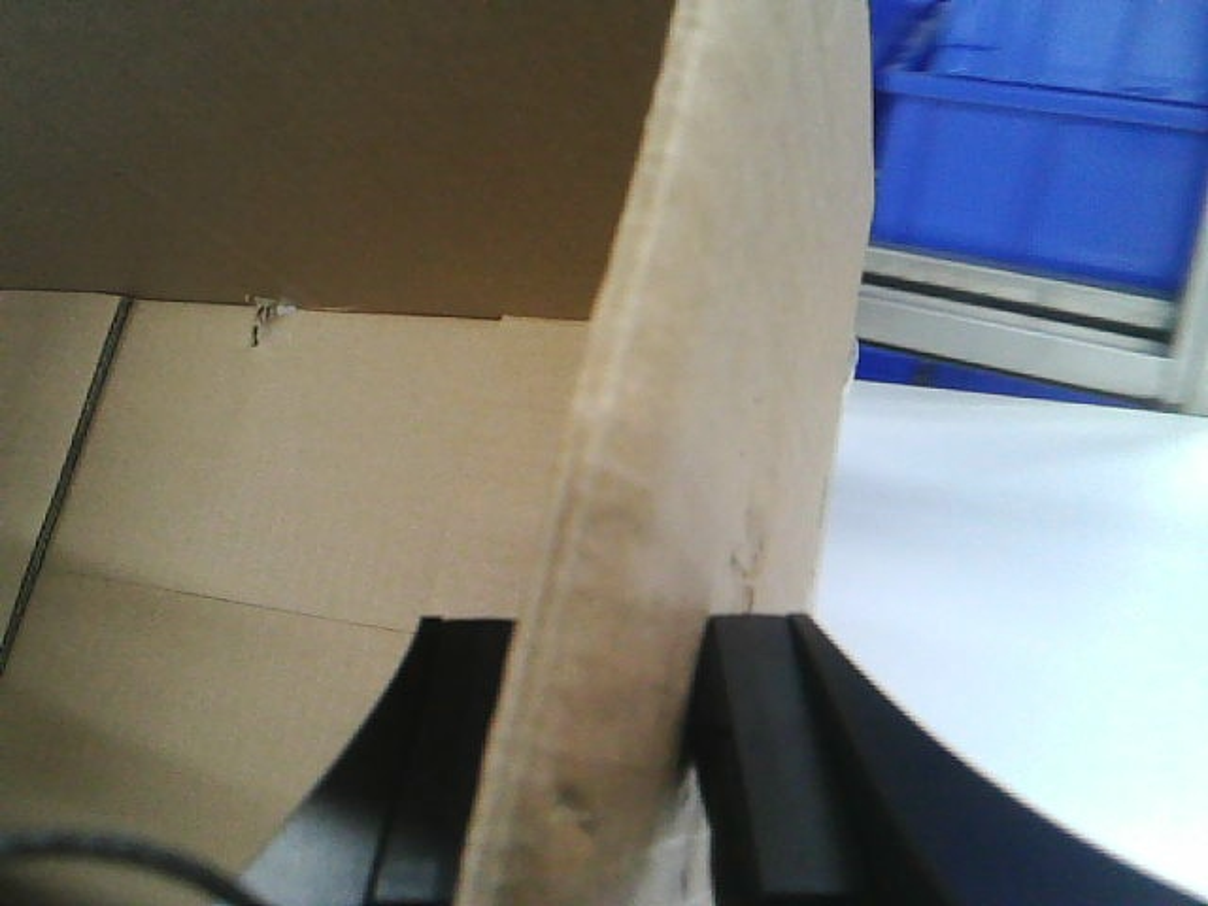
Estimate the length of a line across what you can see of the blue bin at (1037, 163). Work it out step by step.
Actual size ≈ 14.1 cm
Edge pixels: (1023, 268), (1047, 89)
Apparent size = √((1047 - 1023)² + (268 - 89)²) = 181 px
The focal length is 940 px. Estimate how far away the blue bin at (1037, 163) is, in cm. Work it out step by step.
Depth = focal length × actual size / apparent size = 940 × 14.1 / 181 = 73.2 cm
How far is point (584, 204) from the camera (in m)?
0.288
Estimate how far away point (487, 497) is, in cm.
35.2
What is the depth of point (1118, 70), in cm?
76.4
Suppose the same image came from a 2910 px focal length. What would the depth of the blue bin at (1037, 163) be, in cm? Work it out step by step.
Depth = focal length × actual size / apparent size = 2910 × 14.1 / 181 = 226.7 cm
